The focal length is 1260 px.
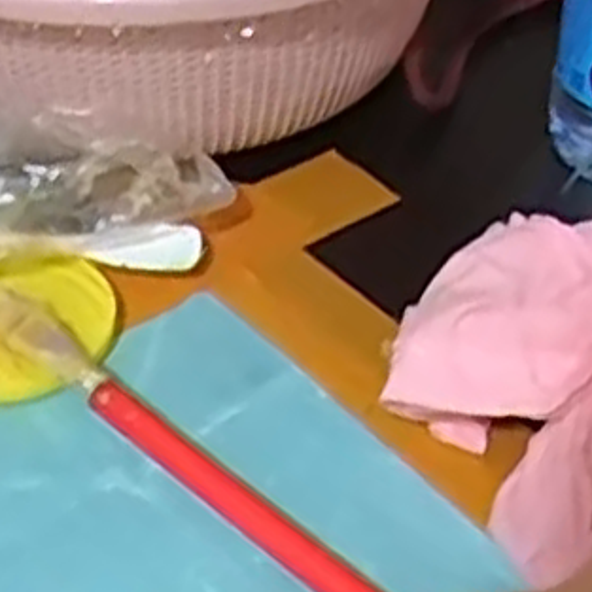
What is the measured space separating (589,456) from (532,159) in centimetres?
27.1

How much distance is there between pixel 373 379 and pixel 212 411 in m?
0.052

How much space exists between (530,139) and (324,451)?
0.793 feet

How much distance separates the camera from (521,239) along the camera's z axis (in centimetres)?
39.5

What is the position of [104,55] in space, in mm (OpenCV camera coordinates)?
(-67, -84, 442)

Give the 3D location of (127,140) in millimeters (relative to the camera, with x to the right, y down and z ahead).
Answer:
(-62, -57, 465)

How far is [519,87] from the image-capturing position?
0.566 metres

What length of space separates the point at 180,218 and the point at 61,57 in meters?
0.070

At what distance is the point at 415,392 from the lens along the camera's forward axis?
36.8cm

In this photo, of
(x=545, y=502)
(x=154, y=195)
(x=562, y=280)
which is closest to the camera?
(x=545, y=502)

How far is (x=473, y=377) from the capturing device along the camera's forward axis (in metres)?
0.363

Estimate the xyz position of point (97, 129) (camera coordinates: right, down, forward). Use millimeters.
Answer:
(-73, -61, 464)

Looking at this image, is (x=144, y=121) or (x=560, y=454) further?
(x=144, y=121)

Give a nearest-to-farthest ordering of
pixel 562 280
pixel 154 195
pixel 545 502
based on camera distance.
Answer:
pixel 545 502 → pixel 562 280 → pixel 154 195

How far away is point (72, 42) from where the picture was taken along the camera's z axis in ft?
1.444

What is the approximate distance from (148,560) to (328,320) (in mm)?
111

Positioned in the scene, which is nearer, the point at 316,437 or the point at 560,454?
the point at 560,454

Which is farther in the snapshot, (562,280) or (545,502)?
(562,280)

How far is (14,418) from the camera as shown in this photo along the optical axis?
40.4cm

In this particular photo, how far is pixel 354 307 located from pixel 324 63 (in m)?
0.100

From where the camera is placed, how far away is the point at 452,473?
1.276ft

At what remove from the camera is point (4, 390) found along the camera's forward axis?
16.53 inches

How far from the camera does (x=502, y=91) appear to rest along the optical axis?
0.567m
